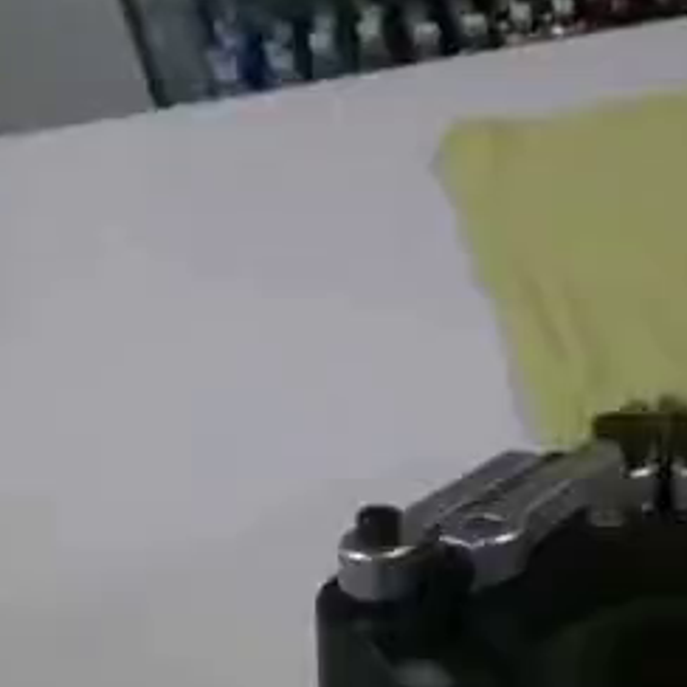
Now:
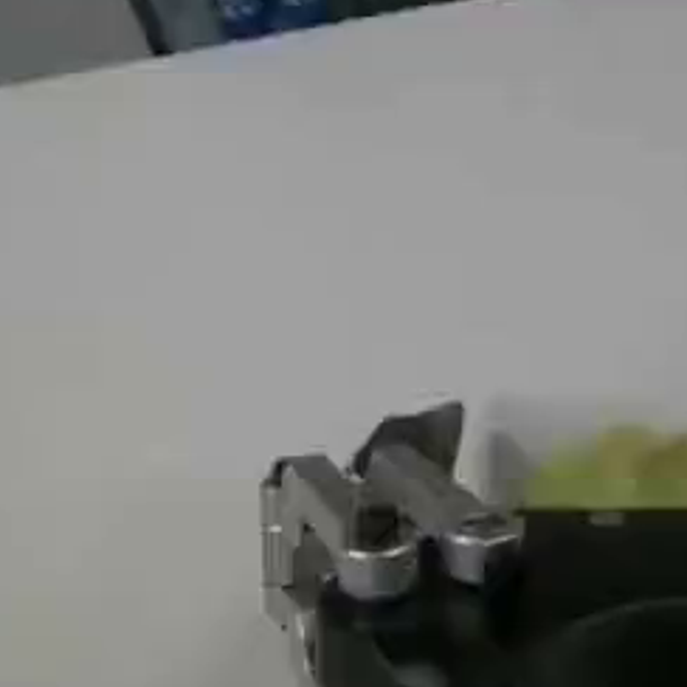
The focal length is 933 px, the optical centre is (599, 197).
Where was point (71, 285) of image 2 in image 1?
[174, 214]
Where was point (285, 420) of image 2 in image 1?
[311, 265]
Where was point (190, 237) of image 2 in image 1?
[246, 188]
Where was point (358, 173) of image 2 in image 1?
[350, 153]
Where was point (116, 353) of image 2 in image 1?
[208, 242]
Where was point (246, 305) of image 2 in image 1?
[284, 218]
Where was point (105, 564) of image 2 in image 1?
[217, 324]
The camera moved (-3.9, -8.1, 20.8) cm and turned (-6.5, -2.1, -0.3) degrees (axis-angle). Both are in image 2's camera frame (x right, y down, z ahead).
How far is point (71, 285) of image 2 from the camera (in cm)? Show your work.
Same point in image 1: (174, 214)
Lens distortion: small
Corrected for the turn = (174, 214) rotated by (6.5, 2.1, 0.3) degrees = (213, 106)
Disparity in y = 106 − 285 = -179 px
Pixels from centre = 106 − 197 = -91 px
Depth = (focal length × move down − pixels from centre × move ahead) ÷ disparity = (933 × (-8.1) − (-91) × 20.8) ÷ (-179) = (-7557.3 − (-1892.8)) ÷ (-179) = -5664.5 ÷ (-179) = 31.6 cm
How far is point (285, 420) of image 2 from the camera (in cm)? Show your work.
Same point in image 1: (311, 265)
Lens distortion: small
Corrected for the turn = (311, 265) rotated by (6.5, 2.1, 0.3) degrees = (348, 157)
Disparity in y = 157 − 420 = -263 px
Pixels from centre = 157 − 197 = -40 px
Depth = (focal length × move down − pixels from centre × move ahead) ÷ disparity = (933 × (-8.1) − (-40) × 20.8) ÷ (-263) = (-7557.3 − (-832)) ÷ (-263) = -6725.3 ÷ (-263) = 25.6 cm
